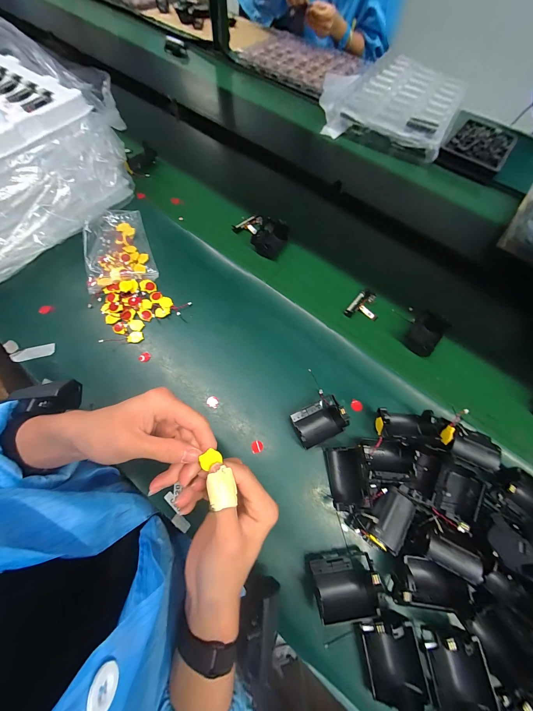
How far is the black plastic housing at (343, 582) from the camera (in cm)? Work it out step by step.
Edge pixels: (340, 549), (351, 622)
Real size ~ 8.5 cm
Size in the image = sqrt((351 - 340)**2 + (622 - 549)**2) = 74 px
Focal length ~ 250 px
Depth = focal length * real size / size in the image = 250 * 8.5 / 74 = 28.7 cm
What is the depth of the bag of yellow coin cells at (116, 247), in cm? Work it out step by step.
Edge pixels: (106, 211), (123, 280)
Real size ~ 13.1 cm
Size in the image = sqrt((123 - 106)**2 + (280 - 211)**2) = 71 px
Depth = focal length * real size / size in the image = 250 * 13.1 / 71 = 46.1 cm
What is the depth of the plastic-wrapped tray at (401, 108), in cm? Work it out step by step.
Edge pixels: (323, 85), (454, 119)
Real size ~ 38.0 cm
Size in the image = sqrt((454 - 323)**2 + (119 - 85)**2) = 135 px
Depth = focal length * real size / size in the image = 250 * 38.0 / 135 = 70.4 cm
